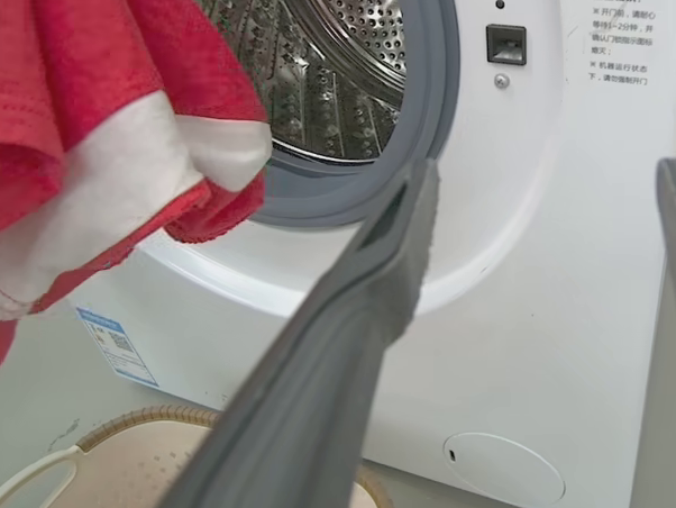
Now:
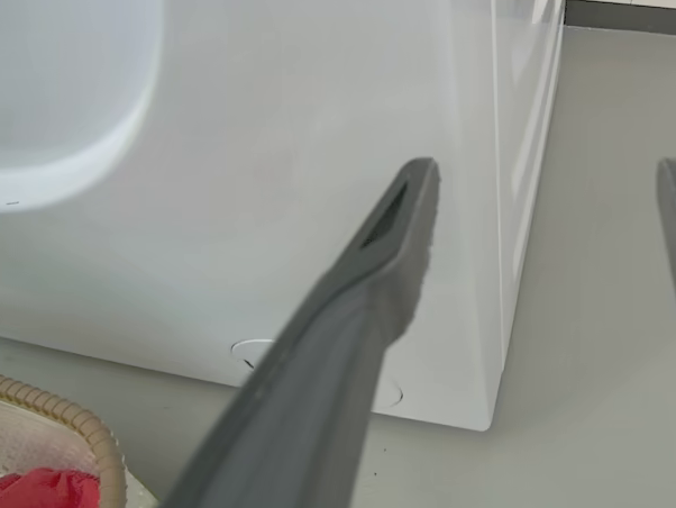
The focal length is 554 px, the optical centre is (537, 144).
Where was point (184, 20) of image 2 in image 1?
[531, 233]
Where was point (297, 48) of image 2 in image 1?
[585, 251]
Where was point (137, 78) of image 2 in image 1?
[477, 254]
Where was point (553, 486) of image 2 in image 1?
out of view
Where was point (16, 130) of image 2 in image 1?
hidden
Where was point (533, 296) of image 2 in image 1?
[652, 430]
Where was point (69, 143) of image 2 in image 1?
hidden
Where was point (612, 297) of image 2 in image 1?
out of view
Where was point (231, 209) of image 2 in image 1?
[504, 333]
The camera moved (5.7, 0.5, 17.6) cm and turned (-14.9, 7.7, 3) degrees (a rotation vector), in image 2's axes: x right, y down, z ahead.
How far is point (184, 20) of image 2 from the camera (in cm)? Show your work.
In image 1: (531, 233)
Lens distortion: small
With the camera's turn undone = (531, 233) rotated by (14.9, -7.7, -3) degrees = (457, 90)
Parallax in x = 457 − 184 = 273 px
Pixels from centre = 457 − 537 = -80 px
Depth = (focal length × move right − pixels from centre × move ahead) / parallax = (554 × 5.7 − (-80) × 17.6) / 273 = (3157.8 − (-1408)) / 273 = 4565.8 / 273 = 16.7 cm
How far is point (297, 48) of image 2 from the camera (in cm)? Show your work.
In image 1: (585, 251)
Lens distortion: small
With the camera's turn undone = (585, 251) rotated by (14.9, -7.7, -3) degrees = (512, 105)
Parallax in x = 512 − 297 = 215 px
Pixels from centre = 512 − 537 = -25 px
Depth = (focal length × move right − pixels from centre × move ahead) / parallax = (554 × 5.7 − (-25) × 17.6) / 215 = (3157.8 − (-440)) / 215 = 3597.8 / 215 = 16.7 cm
